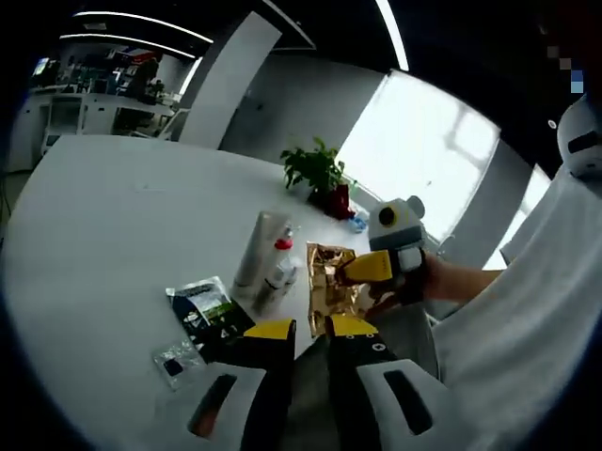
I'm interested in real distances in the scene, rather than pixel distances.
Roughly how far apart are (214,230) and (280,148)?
8.888 ft

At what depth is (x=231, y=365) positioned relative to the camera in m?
0.06

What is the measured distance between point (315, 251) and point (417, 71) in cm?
306.7

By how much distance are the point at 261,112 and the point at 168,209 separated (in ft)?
10.60

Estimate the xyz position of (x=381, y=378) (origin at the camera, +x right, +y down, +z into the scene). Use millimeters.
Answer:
(25, 51, 48)

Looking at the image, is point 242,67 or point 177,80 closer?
point 242,67

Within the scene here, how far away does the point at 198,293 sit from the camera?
30.3 cm

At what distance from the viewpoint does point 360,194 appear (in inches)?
94.55

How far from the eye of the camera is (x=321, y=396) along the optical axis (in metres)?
0.24

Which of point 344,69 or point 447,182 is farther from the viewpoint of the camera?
point 344,69

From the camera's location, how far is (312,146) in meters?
2.67

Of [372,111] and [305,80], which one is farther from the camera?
[305,80]

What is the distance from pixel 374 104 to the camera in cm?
218.4

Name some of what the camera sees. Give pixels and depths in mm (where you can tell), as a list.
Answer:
- white tube [256, 249]: 308 mm
- red collar [283, 244]: 351 mm
- gold foil sachet [331, 282]: 147 mm
- small clear packet [174, 357]
- potted plant [315, 169]: 1034 mm
- white table [94, 225]

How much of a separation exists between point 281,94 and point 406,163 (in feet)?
7.47

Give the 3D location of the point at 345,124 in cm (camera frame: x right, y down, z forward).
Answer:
(54.7, -136.0, 241.3)

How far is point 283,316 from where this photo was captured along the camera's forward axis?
0.37m

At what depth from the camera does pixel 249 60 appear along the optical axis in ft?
6.86
